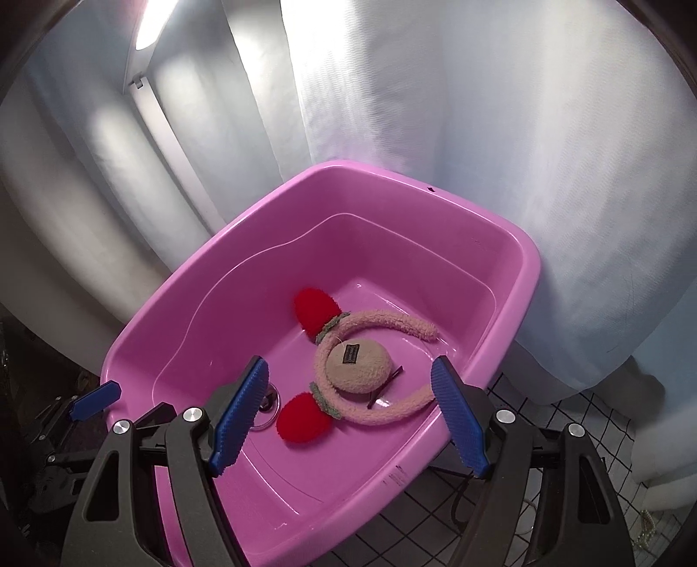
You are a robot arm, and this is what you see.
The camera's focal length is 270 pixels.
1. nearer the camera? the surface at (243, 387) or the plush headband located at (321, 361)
The surface at (243, 387)
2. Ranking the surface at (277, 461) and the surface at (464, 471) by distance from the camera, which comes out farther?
The surface at (277, 461)
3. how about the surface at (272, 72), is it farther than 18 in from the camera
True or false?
False
